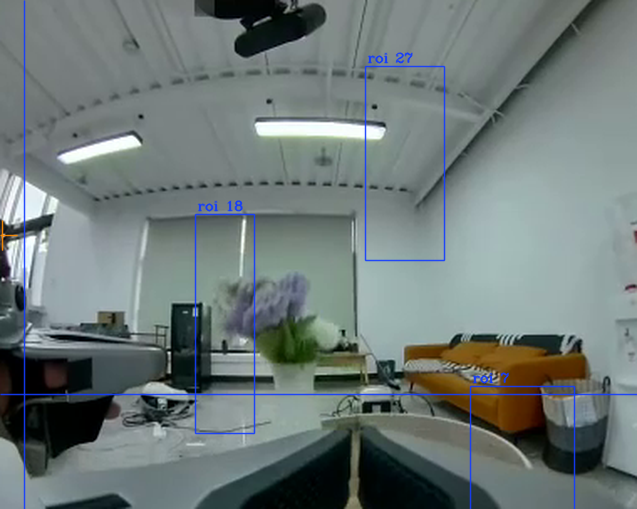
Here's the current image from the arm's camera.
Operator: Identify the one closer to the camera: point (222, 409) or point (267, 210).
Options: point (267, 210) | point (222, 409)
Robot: point (222, 409)
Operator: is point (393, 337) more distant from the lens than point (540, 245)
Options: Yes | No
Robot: Yes
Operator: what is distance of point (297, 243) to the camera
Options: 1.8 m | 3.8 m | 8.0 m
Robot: 3.8 m
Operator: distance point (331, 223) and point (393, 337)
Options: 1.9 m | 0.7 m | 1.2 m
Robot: 1.9 m
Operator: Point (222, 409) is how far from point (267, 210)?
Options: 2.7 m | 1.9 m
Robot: 2.7 m
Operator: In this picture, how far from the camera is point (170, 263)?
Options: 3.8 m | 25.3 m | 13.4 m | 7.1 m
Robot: 3.8 m
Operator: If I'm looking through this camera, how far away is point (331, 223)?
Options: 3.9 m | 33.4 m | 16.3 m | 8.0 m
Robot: 3.9 m
